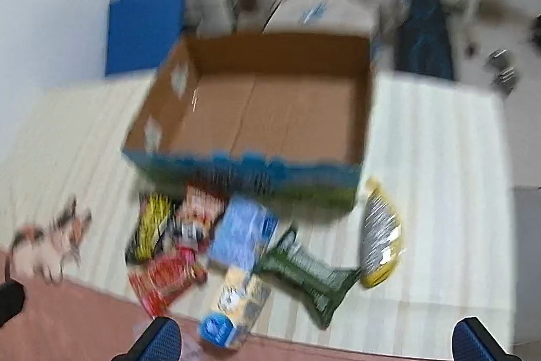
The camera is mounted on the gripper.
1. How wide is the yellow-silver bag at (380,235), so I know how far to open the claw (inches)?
~2.1in
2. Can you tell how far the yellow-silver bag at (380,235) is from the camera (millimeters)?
~408mm
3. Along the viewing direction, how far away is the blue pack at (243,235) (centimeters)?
~41.5cm
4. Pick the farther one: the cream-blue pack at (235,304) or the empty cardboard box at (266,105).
the empty cardboard box
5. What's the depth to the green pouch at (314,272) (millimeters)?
~381mm
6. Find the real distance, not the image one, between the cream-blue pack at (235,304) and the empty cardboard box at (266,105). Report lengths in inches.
~13.1in
